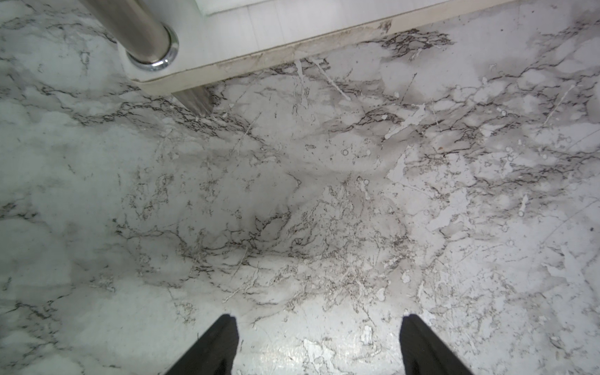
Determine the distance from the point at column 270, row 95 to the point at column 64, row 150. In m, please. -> 0.176 meters
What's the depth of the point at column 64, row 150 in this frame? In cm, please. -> 20.8 centimeters
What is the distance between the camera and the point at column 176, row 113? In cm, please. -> 21.0 centimeters
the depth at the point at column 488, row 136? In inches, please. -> 7.9 inches
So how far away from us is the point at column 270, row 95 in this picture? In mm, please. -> 210 millimeters
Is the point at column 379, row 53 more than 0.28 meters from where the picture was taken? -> no
